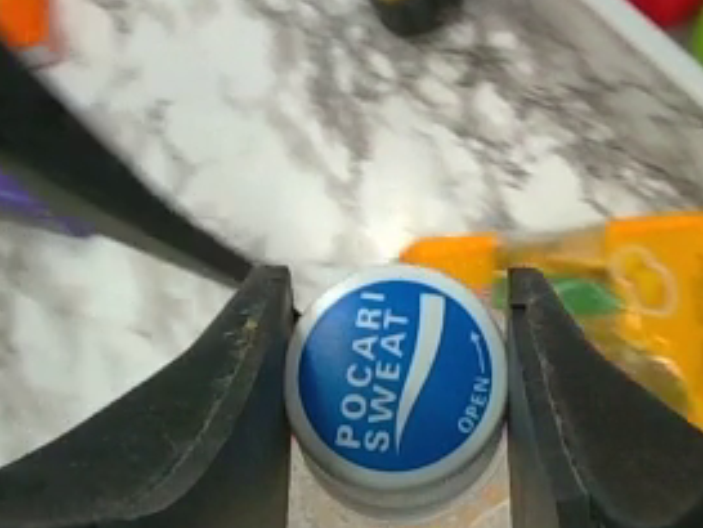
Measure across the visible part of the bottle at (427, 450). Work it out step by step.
Actual size ≈ 2.5 cm
Endpoints: (294, 450), (503, 450)
Apparent size = 503 - 294 = 209 px
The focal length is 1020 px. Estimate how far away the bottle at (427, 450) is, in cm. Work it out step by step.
Depth = focal length × actual size / apparent size = 1020 × 2.5 / 209 = 12.2 cm
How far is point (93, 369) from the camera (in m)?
0.534
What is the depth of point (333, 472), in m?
0.118
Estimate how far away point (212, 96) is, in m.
0.601
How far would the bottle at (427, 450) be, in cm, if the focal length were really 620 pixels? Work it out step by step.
Depth = focal length × actual size / apparent size = 620 × 2.5 / 209 = 7.4 cm
